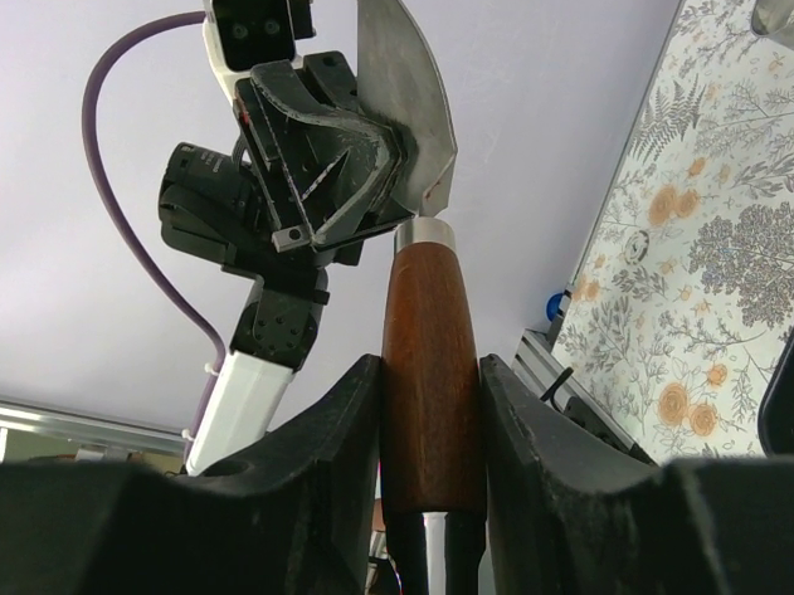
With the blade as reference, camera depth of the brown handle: closer.
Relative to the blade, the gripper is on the right.
